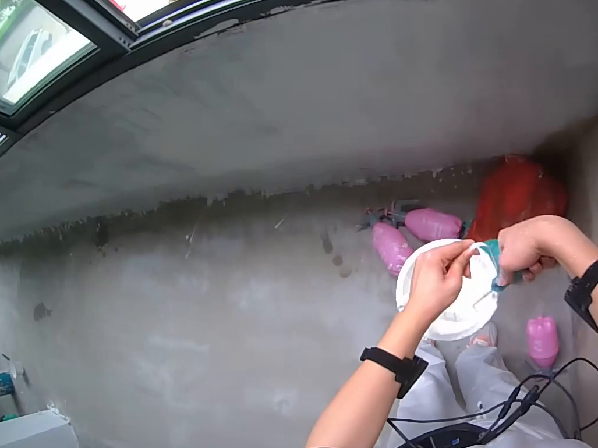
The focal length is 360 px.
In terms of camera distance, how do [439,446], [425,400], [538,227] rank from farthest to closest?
1. [425,400]
2. [439,446]
3. [538,227]

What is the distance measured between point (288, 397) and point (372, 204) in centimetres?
103.8

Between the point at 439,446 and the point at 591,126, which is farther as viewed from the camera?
the point at 591,126

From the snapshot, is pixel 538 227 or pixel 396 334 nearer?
pixel 538 227

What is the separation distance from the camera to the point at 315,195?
1.69 meters

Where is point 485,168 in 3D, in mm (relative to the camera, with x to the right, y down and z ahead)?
(806, -253, 1398)

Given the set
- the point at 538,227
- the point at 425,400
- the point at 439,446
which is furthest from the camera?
the point at 425,400

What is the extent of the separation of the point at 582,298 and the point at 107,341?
2873mm

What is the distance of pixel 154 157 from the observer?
1.29 meters

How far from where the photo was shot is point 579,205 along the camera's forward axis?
1.00m

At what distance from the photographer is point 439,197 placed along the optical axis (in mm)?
1452

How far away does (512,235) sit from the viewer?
0.38 metres

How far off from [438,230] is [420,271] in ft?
3.07

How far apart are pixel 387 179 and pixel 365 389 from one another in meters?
1.28

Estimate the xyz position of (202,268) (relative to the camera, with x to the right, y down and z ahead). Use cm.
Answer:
(-54.5, 23.7, 192.4)

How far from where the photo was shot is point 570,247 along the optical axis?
0.30m

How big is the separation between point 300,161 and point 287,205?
36.5cm

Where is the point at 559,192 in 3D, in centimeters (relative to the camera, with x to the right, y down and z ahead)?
(97.2, -12.9, 108.3)

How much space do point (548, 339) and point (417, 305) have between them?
107.7 centimetres

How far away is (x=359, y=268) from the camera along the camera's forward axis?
1.54 meters

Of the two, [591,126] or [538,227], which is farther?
[591,126]

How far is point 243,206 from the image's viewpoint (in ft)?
6.08

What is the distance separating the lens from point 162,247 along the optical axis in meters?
2.05
